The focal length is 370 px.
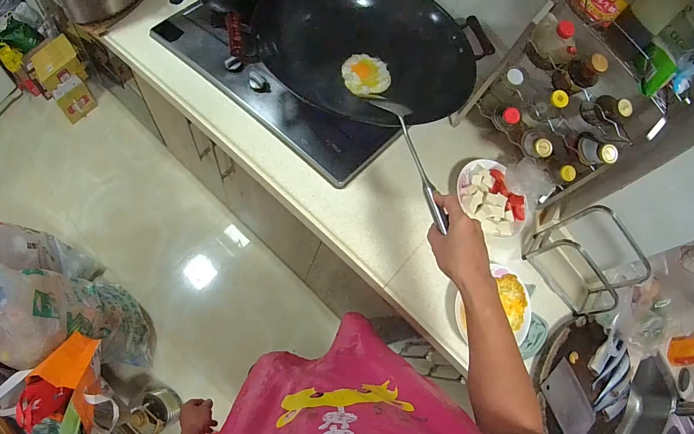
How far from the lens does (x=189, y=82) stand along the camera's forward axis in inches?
32.13

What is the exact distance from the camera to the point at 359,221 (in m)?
0.747

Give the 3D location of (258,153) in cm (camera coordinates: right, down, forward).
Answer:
(-18.7, -13.9, 77.3)

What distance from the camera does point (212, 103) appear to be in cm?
80.0

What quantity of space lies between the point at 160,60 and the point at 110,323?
33.25 inches

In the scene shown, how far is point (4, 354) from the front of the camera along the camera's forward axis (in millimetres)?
595

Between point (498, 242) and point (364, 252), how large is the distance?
31.1cm

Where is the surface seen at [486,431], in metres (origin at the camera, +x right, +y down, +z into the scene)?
(0.183, 0.264, 0.388)

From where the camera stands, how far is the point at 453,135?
896 mm

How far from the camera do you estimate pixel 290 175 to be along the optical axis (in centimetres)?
75.9

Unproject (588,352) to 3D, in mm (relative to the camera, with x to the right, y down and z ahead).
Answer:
(590, 300, 712)

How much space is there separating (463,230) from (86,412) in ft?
3.084

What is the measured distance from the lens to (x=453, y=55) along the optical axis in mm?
763

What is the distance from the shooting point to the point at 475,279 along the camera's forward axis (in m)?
0.453

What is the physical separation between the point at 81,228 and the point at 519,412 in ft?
5.730

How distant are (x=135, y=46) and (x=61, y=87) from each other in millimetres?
936

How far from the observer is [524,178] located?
0.792 metres
